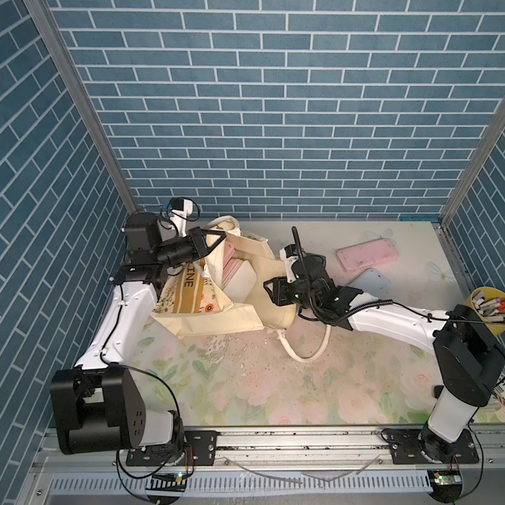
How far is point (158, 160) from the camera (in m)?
1.069
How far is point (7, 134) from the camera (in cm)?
66.2
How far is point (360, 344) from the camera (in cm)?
92.5
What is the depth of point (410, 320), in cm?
53.4
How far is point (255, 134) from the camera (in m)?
0.997
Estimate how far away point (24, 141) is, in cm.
70.7
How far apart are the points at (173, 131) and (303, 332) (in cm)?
72.7
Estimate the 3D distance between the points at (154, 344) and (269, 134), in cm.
71.0
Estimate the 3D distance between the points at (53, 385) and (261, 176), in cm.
85.2
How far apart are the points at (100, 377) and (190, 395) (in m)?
0.449
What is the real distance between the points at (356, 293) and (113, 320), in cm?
44.0
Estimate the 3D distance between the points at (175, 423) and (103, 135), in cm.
83.6
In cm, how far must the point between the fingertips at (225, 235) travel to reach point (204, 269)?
10.3
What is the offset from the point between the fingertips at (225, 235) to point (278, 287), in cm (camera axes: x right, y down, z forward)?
12.8, 12.5, -2.0
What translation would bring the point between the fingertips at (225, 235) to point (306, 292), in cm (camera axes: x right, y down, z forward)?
18.9, 12.5, -10.1
